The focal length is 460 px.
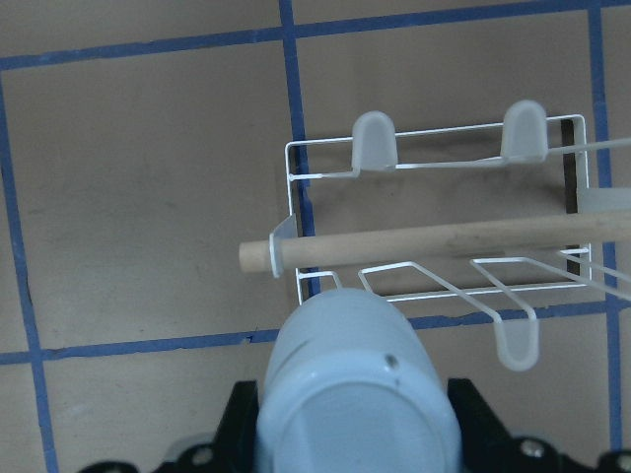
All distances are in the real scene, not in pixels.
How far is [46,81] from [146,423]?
0.292 m

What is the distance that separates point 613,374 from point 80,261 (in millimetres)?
448

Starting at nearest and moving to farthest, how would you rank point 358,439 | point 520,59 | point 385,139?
point 358,439, point 385,139, point 520,59

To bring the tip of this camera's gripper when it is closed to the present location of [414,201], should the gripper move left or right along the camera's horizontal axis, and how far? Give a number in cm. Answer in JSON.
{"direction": "right", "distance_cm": 6.6}

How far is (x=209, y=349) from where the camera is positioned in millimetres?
381

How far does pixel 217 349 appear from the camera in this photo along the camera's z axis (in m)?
0.381

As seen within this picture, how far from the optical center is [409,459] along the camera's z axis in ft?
0.444

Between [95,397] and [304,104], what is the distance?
11.79 inches

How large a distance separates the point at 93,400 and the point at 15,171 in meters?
0.200

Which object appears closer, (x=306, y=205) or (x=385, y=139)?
(x=385, y=139)

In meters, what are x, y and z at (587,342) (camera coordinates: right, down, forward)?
(0.220, 0.087, 0.373)

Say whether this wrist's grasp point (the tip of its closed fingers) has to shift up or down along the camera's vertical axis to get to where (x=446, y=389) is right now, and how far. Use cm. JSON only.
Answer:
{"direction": "down", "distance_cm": 6.7}

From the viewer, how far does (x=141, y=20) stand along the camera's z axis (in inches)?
14.10

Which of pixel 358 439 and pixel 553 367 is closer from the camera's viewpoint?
pixel 358 439

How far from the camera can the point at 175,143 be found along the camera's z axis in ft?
1.201

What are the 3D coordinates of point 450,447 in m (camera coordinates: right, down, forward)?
(0.039, 0.062, 0.135)

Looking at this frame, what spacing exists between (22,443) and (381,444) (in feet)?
1.287

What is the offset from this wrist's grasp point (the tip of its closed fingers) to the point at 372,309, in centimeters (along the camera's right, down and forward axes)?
(0.9, -2.9, 1.7)

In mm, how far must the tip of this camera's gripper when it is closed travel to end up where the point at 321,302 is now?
43

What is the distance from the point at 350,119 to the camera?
1.185 ft

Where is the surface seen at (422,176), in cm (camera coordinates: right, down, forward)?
(8.3, -4.7, 36.4)

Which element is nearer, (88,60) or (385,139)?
(385,139)

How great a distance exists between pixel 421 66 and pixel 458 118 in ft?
0.164

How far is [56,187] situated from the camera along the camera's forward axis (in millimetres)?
371

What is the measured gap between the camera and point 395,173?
0.364 m

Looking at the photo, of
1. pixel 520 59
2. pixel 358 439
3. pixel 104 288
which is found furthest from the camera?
pixel 104 288

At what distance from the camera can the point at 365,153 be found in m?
0.207
